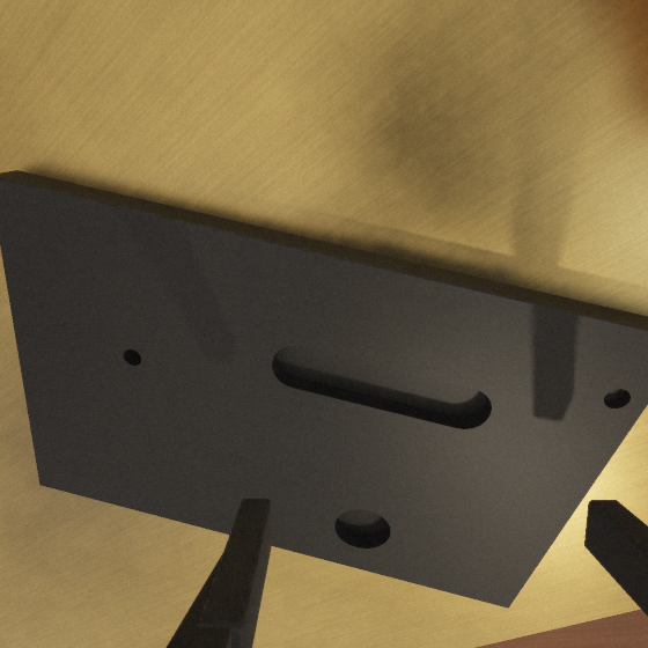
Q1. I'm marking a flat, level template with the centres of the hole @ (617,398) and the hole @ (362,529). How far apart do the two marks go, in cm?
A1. 10.1

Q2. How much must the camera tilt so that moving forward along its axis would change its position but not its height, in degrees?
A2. 62

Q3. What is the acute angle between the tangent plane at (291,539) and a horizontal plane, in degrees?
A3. 0

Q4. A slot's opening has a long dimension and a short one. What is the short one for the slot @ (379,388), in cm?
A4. 1.6

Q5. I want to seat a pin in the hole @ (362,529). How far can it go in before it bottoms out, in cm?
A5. 0.7

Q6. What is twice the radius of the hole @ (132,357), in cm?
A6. 0.6

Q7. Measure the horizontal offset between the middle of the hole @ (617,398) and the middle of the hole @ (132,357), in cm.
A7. 15.3

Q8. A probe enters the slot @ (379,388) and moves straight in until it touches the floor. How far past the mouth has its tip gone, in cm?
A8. 0.7

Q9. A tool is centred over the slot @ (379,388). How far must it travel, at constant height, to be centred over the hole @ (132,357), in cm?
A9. 8.4

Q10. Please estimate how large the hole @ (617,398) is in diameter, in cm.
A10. 0.7

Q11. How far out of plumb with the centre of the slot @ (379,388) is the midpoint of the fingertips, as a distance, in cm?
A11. 2.6

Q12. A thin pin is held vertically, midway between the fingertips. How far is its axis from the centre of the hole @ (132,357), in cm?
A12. 10.2

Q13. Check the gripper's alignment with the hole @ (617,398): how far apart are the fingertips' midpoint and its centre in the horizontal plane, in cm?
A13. 5.9

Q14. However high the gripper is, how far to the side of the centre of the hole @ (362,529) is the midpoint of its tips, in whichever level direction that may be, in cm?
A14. 4.9

